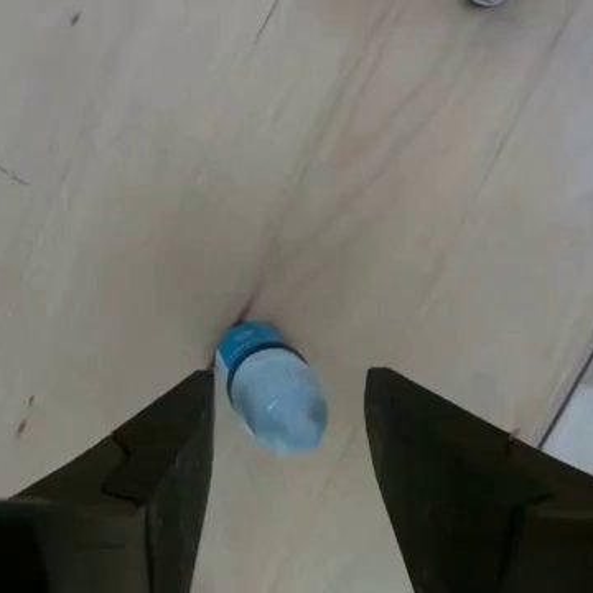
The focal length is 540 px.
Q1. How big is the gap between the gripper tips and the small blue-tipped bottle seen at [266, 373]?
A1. 11 mm

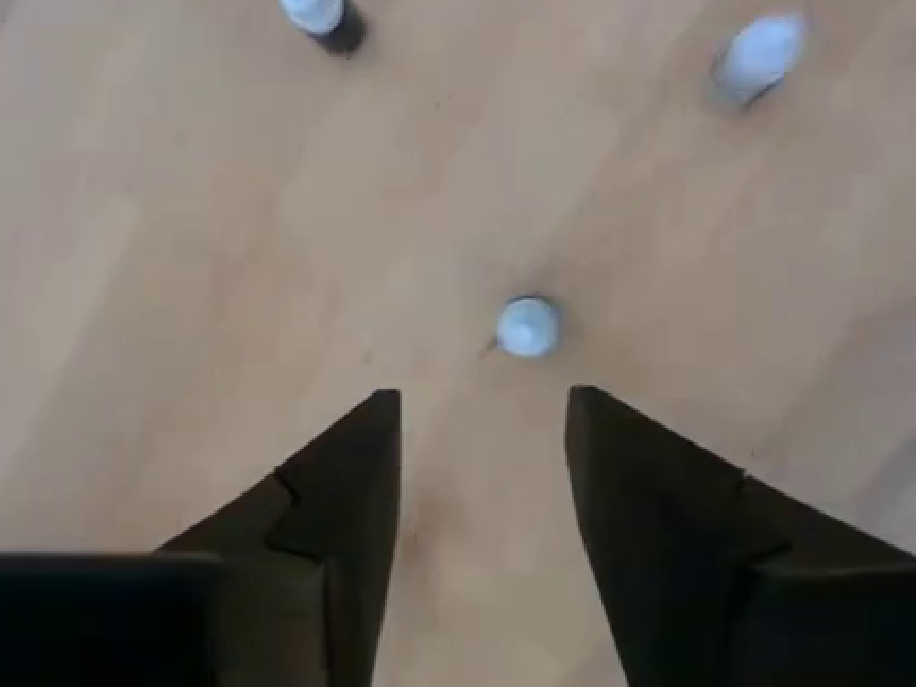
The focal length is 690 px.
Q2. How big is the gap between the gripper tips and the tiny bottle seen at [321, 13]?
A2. 156 mm

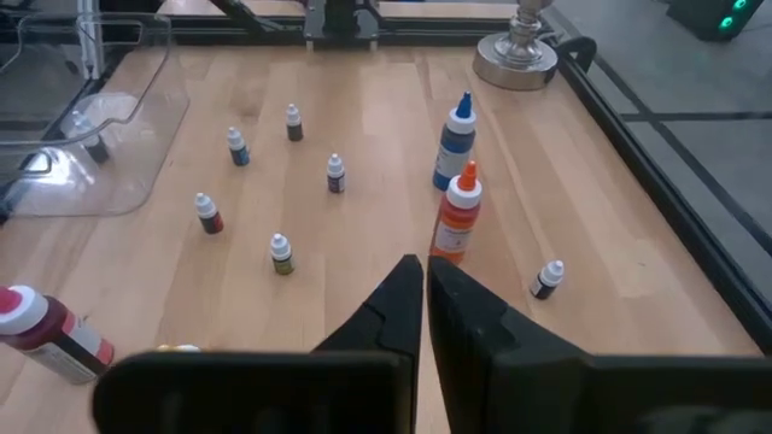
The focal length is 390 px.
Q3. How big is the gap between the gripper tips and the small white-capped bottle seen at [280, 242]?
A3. 260 mm

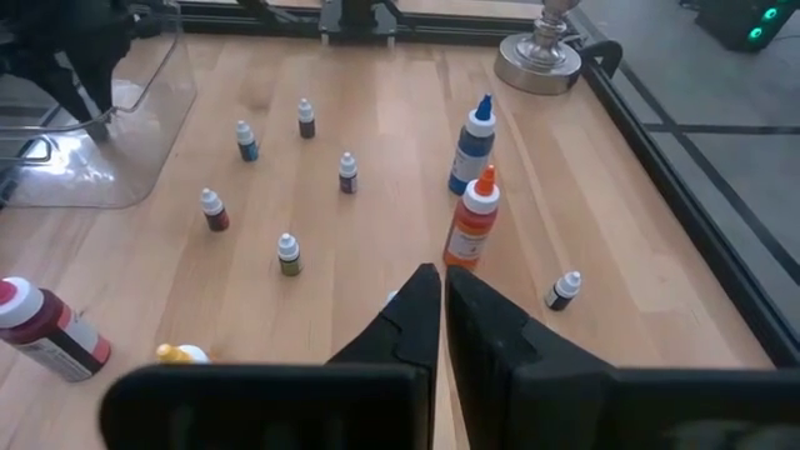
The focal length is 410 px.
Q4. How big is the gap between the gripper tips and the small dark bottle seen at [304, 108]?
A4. 418 mm

